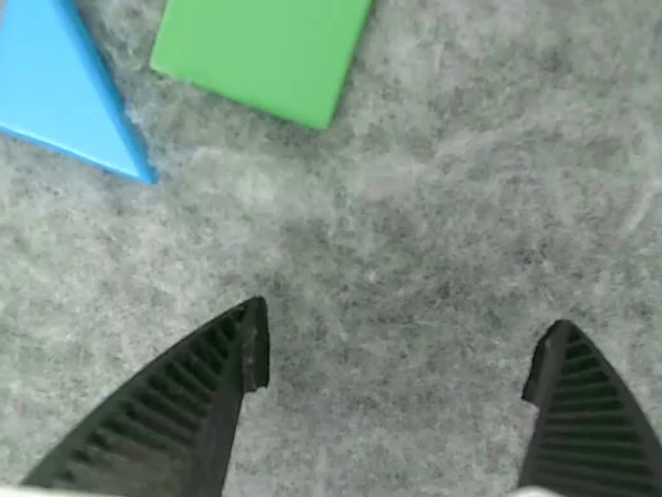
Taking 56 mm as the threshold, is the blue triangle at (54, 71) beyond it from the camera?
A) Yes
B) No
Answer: A
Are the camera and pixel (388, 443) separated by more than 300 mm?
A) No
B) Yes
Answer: A
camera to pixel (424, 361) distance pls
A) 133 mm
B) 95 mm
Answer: A
